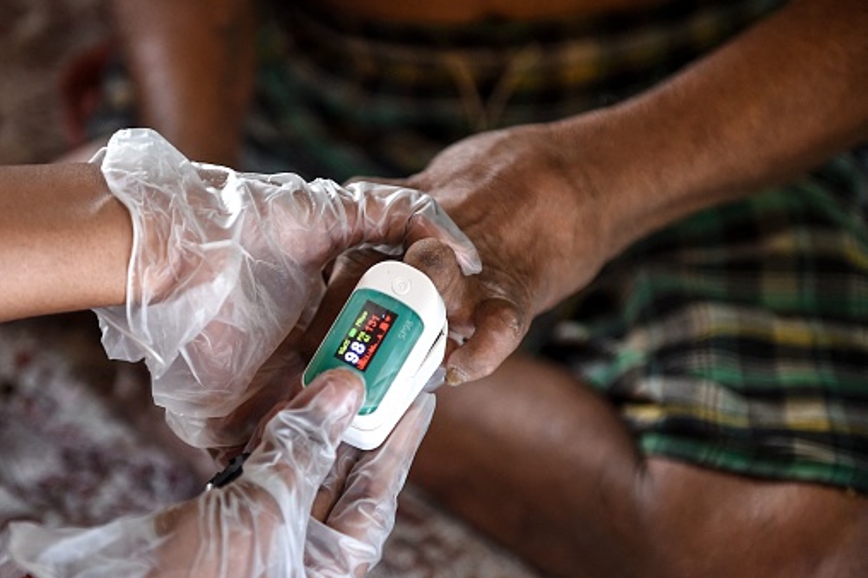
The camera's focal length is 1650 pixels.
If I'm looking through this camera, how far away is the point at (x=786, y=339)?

60.6 centimetres

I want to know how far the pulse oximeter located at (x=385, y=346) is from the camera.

47.5 centimetres

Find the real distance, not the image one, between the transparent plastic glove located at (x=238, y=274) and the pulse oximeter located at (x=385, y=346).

5.2 centimetres

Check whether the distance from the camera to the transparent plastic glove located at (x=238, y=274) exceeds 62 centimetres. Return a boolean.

false

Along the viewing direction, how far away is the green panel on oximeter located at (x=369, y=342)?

47.7 centimetres

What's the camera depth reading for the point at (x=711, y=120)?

60.2 centimetres

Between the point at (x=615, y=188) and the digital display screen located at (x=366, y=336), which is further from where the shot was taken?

the point at (x=615, y=188)

